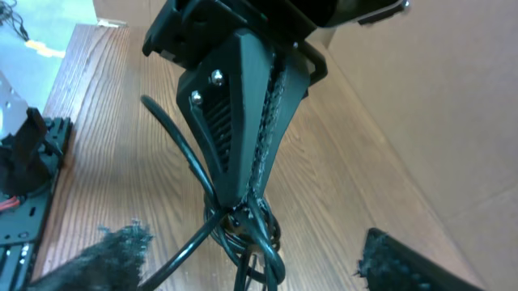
Suppose you drive the end effector forward by 1.5 inches. Would you still come up short of the knot at pixel (x=246, y=230)?
no
Estimate the left/right move needed to align the gripper with the knot at pixel (x=246, y=230). [inches] Just the number. Positive means right.
-0.2
